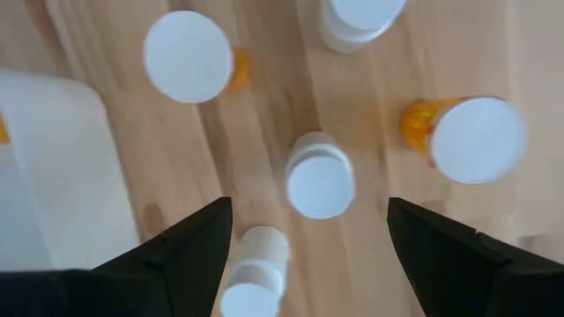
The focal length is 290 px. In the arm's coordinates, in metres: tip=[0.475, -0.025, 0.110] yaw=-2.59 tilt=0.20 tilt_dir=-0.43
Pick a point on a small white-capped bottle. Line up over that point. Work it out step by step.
Small white-capped bottle: at (319, 180)
Where the gripper would land: (315, 179)
Error right in the image ≈ 0.002 m
Error up in the image ≈ 0.000 m
Image right, in the arm's axes = (cos(yaw), sin(yaw)) = (cos(-2.59), sin(-2.59)) = (-0.852, -0.524)
Image up, in the arm's axes = (-sin(yaw), cos(yaw)) = (0.524, -0.852)
Move = error right × image right + error up × image up = 0.002 × (-0.852, -0.524) + 0.000 × (0.524, -0.852) = (-0.002, -0.001) m
New position = tip + move = (0.475, -0.025) + (-0.002, -0.001) = (0.473, -0.026) m
Length of the move = √((-0.002)² + (-0.001)²) = 0.002 m
Lined up already (within 0.02 m)? 0.002 < 0.02, so yes
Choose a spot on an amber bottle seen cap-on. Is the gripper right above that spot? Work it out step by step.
Amber bottle seen cap-on: at (189, 57)
Where the gripper would land: (315, 179)
Error right in the image ≈ -0.065 m
Error up in the image ≈ 0.062 m
Image right, in the arm's axes = (cos(yaw), sin(yaw)) = (cos(-2.59), sin(-2.59)) = (-0.852, -0.524)
Image up, in the arm's axes = (-sin(yaw), cos(yaw)) = (0.524, -0.852)
Move = error right × image right + error up × image up = -0.065 × (-0.852, -0.524) + 0.062 × (0.524, -0.852) = (0.088, -0.019) m
New position = tip + move = (0.475, -0.025) + (0.088, -0.019) = (0.563, -0.044) m
Length of the move = √(0.088² + (-0.019)²) = 0.090 m
Lined up (within 0.02 m)? 0.090 ≥ 0.02, so no
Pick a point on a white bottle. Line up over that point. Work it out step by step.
White bottle: at (251, 269)
Where the gripper would land: (315, 179)
Error right in the image ≈ -0.039 m
Error up in the image ≈ -0.064 m
Image right, in the arm's axes = (cos(yaw), sin(yaw)) = (cos(-2.59), sin(-2.59)) = (-0.852, -0.524)
Image up, in the arm's axes = (-sin(yaw), cos(yaw)) = (0.524, -0.852)
Move = error right × image right + error up × image up = -0.039 × (-0.852, -0.524) + (-0.064) × (0.524, -0.852) = (0.000, 0.075) m
New position = tip + move = (0.475, -0.025) + (0.000, 0.075) = (0.475, 0.050) m
Length of the move = √(0.000² + 0.075²) = 0.075 m
Lined up already (within 0.02 m)? 0.075 ≥ 0.02, so no
